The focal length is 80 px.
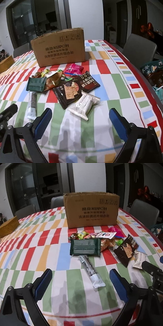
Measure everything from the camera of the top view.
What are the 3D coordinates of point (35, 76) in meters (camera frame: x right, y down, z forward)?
(-0.194, -0.024, 0.283)

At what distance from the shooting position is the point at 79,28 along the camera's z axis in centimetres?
34.8

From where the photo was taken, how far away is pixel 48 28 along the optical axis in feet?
9.47

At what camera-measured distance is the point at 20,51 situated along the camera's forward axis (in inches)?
29.30

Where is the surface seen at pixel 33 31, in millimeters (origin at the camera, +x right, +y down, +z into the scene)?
(-1066, -1158, 1224)

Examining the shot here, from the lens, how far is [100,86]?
0.23 meters

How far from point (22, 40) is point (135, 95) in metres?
2.28

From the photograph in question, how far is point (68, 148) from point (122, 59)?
0.42m

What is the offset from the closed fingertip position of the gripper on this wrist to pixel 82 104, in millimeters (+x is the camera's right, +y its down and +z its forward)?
(4, 5, 36)

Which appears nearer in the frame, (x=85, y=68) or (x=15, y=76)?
(x=85, y=68)

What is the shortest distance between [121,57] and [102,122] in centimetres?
36.6

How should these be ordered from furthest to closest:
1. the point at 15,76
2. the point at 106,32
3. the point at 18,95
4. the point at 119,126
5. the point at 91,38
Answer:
the point at 106,32
the point at 91,38
the point at 15,76
the point at 18,95
the point at 119,126

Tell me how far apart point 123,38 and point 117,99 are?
3383 millimetres

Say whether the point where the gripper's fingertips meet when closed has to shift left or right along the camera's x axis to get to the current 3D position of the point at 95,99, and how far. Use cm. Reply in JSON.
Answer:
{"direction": "right", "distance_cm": 3.3}

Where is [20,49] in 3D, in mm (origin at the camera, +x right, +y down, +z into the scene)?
(-816, -448, 738)

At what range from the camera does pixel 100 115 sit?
0.537 ft

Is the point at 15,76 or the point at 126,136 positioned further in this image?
the point at 15,76

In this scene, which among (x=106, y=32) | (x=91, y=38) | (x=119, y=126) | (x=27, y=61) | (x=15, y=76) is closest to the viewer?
(x=119, y=126)

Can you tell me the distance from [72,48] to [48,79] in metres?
0.16

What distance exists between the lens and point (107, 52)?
16.80 inches

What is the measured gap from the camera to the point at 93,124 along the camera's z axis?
0.15 m

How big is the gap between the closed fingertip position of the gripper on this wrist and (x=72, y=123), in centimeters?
6.0

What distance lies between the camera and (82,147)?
110 mm

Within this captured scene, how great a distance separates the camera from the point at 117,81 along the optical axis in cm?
24.2

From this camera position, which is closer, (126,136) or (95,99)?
(126,136)

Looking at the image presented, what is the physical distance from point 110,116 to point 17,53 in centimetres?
121.6

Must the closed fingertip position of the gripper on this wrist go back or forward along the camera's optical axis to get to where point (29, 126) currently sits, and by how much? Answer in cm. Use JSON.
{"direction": "back", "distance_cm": 6.9}
